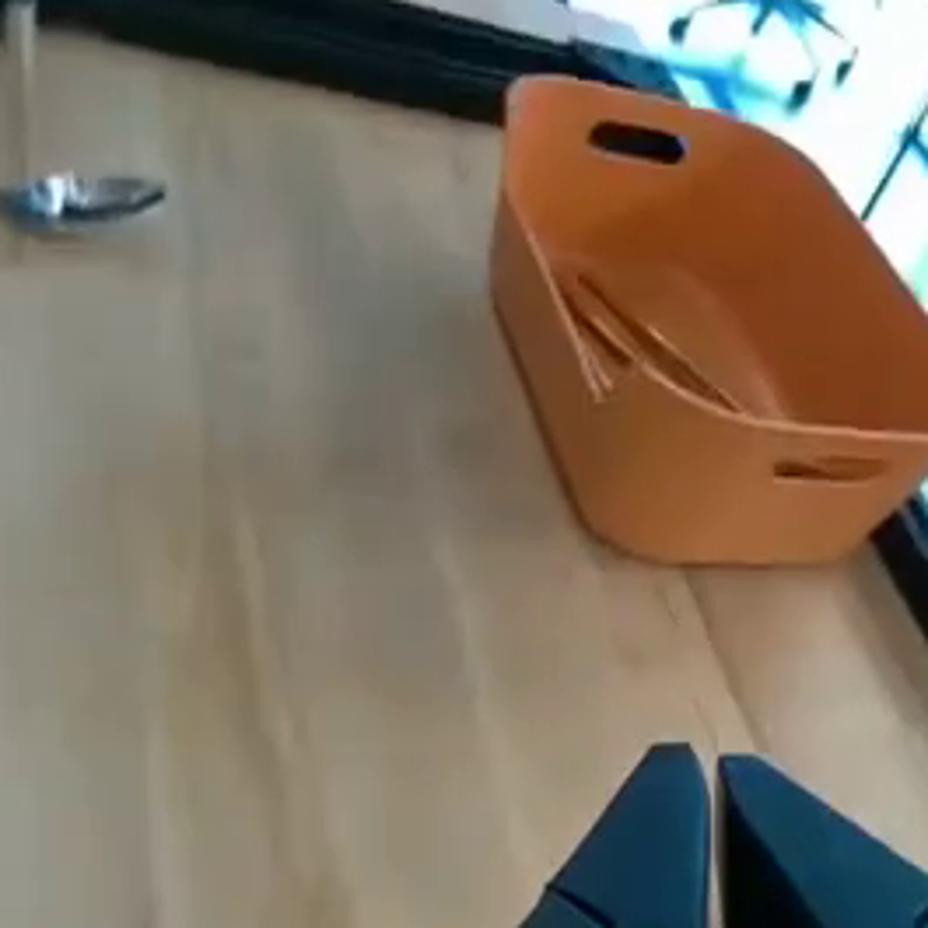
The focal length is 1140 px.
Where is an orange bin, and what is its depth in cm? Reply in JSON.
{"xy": [702, 456], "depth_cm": 35.3}
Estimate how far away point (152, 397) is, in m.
0.365
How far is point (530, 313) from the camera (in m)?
0.422
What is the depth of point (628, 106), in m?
0.470
